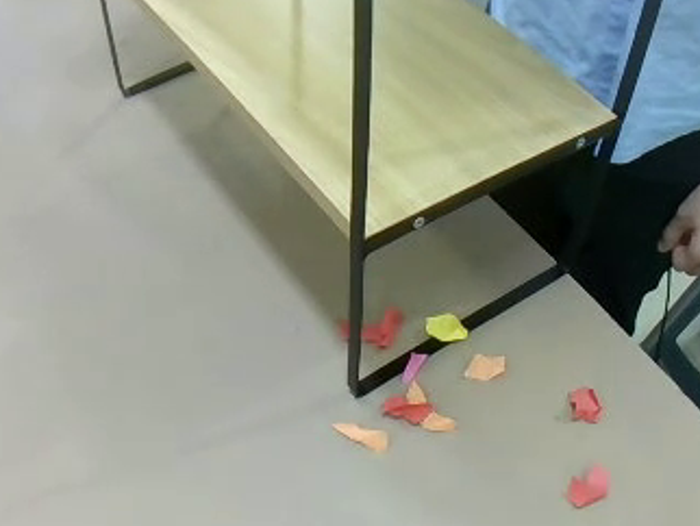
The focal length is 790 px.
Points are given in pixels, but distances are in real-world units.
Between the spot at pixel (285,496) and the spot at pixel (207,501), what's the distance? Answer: about 0.053 meters
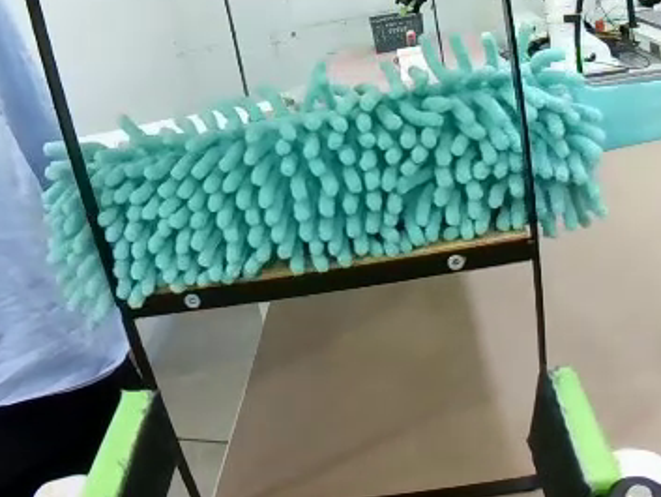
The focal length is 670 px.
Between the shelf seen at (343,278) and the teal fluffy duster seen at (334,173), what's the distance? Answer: about 0.055 meters
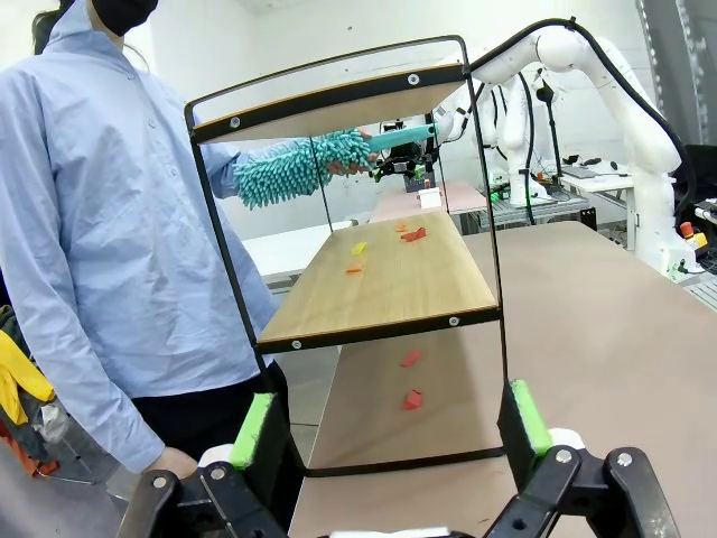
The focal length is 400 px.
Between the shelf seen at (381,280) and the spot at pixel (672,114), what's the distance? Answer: about 3.843 meters
